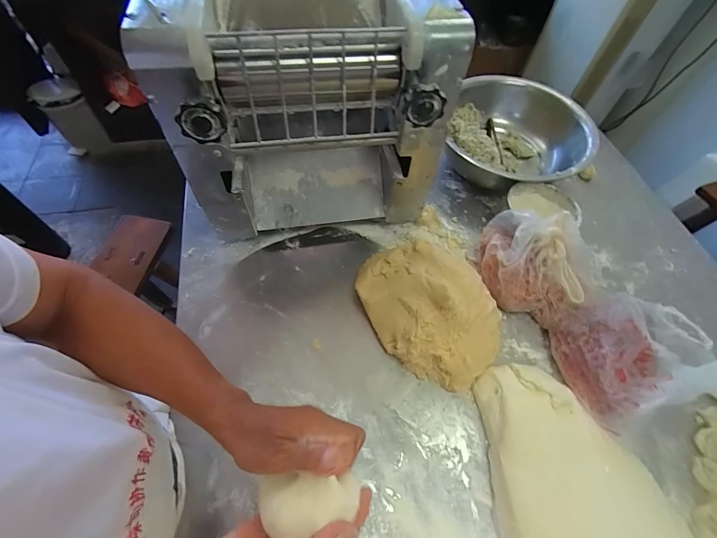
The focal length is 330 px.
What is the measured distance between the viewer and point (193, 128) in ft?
1.419

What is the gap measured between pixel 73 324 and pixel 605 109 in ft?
8.055

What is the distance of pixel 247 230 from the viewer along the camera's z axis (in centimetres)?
68.6

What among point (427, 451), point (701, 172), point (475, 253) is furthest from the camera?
point (701, 172)

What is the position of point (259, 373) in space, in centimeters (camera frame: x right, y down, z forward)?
(-17.3, 18.2, 58.2)

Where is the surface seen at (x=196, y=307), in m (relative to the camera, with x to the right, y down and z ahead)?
(-0.313, 0.075, 0.643)

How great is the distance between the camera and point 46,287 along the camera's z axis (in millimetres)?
331

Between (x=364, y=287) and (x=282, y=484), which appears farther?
(x=364, y=287)

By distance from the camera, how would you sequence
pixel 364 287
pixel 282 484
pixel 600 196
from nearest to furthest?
pixel 282 484 → pixel 364 287 → pixel 600 196

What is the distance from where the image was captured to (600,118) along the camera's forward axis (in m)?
1.916

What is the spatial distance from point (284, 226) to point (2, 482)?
1.921 feet

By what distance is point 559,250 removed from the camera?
0.622 meters

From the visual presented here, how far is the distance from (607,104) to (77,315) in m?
2.434

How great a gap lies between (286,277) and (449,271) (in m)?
0.325

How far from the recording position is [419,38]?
0.447 m

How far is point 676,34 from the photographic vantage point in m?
1.535

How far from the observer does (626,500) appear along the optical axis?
17.97 inches

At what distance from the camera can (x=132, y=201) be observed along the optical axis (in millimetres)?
1848

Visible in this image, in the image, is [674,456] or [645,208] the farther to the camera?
[645,208]

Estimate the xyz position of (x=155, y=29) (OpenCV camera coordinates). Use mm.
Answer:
(-248, -293, 406)

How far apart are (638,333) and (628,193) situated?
671mm

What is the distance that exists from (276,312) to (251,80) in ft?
1.284

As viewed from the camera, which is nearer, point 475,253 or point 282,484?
point 282,484
